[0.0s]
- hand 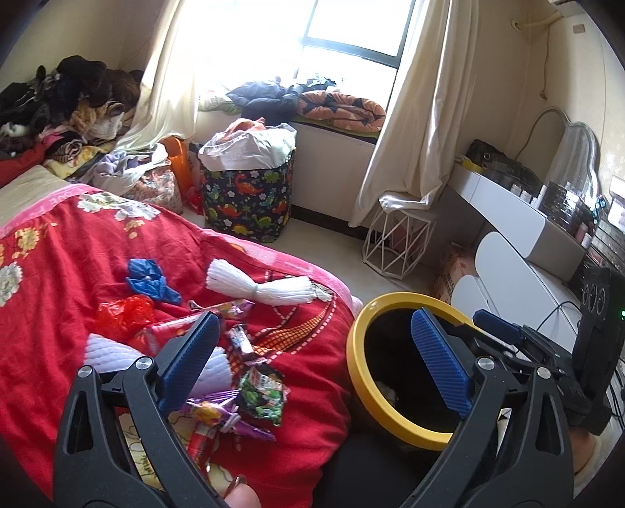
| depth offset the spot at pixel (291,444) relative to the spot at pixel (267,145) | -88 cm |
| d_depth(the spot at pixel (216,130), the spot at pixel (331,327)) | 112 cm |
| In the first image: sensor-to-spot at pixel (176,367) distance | 7 cm |
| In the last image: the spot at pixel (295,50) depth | 162 cm |
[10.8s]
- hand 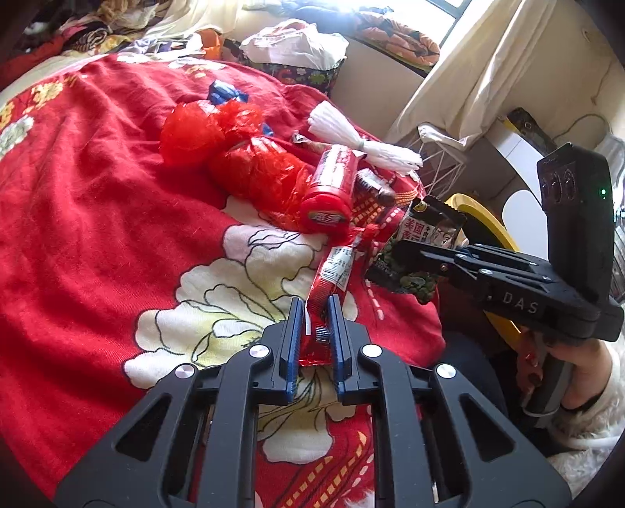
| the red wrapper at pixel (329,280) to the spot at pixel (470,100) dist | 134 cm |
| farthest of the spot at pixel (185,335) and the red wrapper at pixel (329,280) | the red wrapper at pixel (329,280) |
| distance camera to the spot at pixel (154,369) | 7 cm |
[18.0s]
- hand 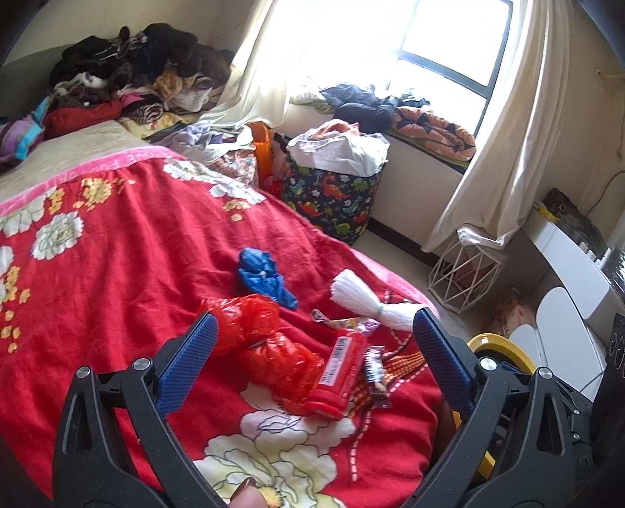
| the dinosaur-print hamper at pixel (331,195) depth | 114 cm |
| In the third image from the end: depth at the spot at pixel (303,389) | 23 cm |
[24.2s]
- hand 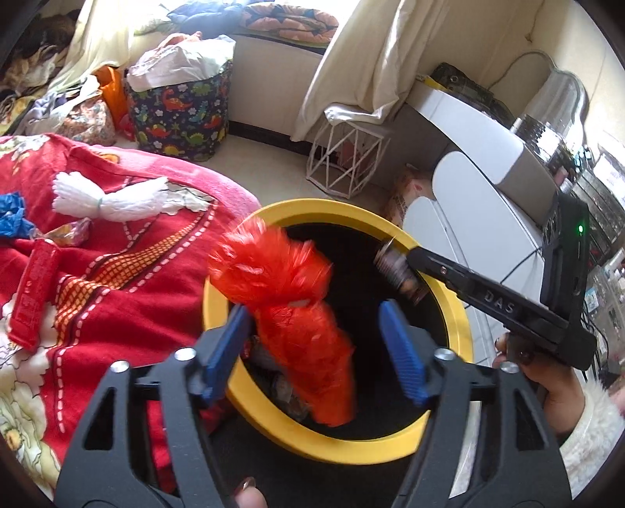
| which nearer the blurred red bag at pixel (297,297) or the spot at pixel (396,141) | the blurred red bag at pixel (297,297) |
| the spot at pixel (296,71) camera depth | 104 cm |
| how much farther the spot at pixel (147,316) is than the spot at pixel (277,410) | 2 cm |
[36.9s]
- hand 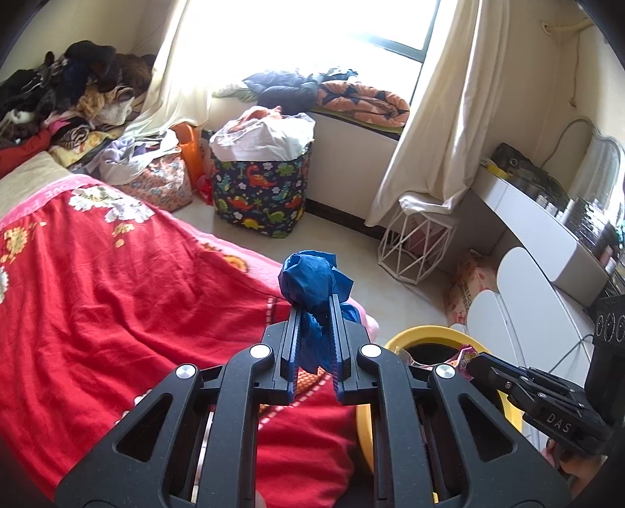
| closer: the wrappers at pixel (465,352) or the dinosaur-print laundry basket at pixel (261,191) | the wrappers |
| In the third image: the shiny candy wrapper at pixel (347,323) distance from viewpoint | 26 cm |
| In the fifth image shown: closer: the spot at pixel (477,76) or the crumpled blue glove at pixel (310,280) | the crumpled blue glove at pixel (310,280) |
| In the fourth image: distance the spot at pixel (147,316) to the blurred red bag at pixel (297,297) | 12 cm |
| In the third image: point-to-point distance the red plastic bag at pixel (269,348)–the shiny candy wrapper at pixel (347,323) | 11 cm |
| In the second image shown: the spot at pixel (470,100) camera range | 85 cm |
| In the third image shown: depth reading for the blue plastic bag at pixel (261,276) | 27 cm |
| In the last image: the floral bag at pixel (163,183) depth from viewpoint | 108 cm |
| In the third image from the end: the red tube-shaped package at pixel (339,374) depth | 19 cm |
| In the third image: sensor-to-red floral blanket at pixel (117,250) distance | 23 cm |
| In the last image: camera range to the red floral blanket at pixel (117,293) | 22 cm |
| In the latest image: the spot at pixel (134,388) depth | 15 cm |
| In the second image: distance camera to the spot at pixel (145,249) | 10 cm |
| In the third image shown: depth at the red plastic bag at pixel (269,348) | 18 cm |
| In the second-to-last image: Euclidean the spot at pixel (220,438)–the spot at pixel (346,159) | 138 cm |
